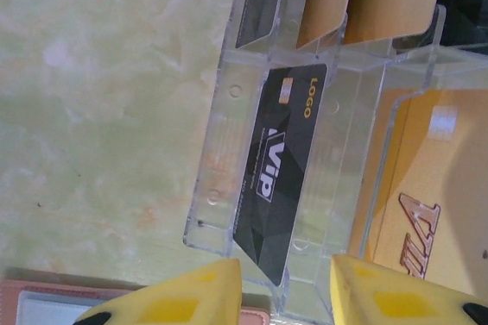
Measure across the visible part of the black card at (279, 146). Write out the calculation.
Physical size ~ 8.5 cm
Endpoints: (255, 262), (297, 66)
Size in the image = sqrt((297 - 255)**2 + (262 - 66)**2) = 200 px
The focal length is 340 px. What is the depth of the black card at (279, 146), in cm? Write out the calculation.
Depth = focal length * physical size / size in the image = 340 * 8.5 / 200 = 14.4 cm
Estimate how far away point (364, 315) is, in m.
0.06
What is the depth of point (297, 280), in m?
0.20
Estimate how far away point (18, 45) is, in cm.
19.4
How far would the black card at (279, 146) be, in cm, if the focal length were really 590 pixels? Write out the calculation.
Depth = focal length * physical size / size in the image = 590 * 8.5 / 200 = 25.1 cm
